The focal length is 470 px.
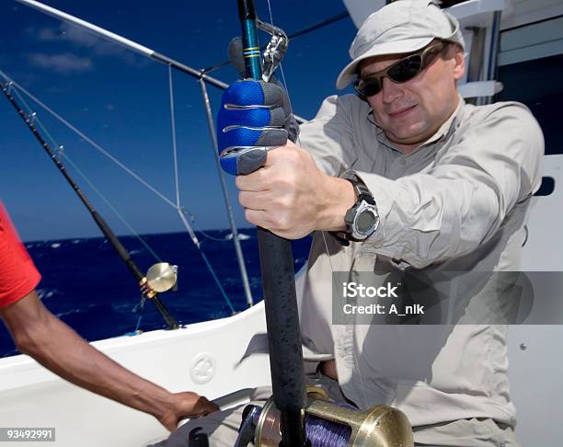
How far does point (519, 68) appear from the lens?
3.08 m

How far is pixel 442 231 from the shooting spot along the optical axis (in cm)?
120

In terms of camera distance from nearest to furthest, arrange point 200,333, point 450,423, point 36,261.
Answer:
point 450,423
point 200,333
point 36,261

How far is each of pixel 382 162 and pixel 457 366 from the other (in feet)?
2.82

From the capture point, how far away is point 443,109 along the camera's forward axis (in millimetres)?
1807

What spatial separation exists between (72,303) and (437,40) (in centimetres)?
1300

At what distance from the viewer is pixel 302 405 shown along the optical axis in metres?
1.14

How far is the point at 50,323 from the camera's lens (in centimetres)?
193

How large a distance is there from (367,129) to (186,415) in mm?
1518

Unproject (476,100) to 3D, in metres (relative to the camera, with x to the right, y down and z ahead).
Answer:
(1.00, -0.63, 2.42)

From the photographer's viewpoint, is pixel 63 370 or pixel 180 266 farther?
pixel 180 266

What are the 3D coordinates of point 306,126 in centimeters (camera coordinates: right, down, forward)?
(11, -43, 208)

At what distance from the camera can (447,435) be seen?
5.34 ft

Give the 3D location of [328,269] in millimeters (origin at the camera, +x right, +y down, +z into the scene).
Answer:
(195, 188, 1938)

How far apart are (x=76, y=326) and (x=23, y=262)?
30.8 ft

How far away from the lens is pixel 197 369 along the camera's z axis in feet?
9.23

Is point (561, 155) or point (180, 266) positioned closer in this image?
point (561, 155)

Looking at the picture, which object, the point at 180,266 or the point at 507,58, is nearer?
the point at 507,58

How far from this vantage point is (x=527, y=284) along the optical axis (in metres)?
2.46

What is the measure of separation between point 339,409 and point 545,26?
279 cm

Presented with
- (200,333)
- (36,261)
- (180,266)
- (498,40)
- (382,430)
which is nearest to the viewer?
(382,430)

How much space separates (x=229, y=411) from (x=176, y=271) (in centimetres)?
116

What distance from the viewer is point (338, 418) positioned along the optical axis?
1.16 metres
